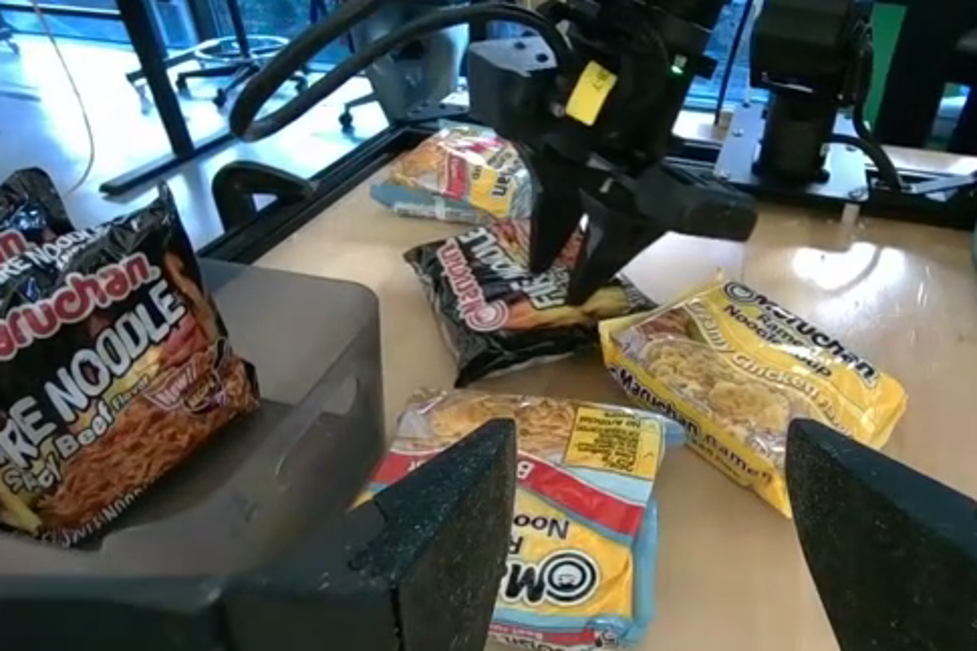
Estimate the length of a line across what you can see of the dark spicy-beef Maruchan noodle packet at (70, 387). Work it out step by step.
Real size: about 10.9 cm
Endpoints: (11, 260), (126, 507)
Size in the image = sqrt((126 - 11)^2 + (507 - 260)^2) = 272 px
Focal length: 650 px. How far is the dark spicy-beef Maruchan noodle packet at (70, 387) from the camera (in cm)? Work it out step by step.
Depth = focal length * real size / size in the image = 650 * 10.9 / 272 = 26.0 cm
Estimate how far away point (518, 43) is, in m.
0.313
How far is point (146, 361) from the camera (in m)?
0.270
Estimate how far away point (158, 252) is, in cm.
27.0
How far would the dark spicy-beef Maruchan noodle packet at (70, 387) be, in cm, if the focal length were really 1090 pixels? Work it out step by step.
Depth = focal length * real size / size in the image = 1090 * 10.9 / 272 = 43.7 cm
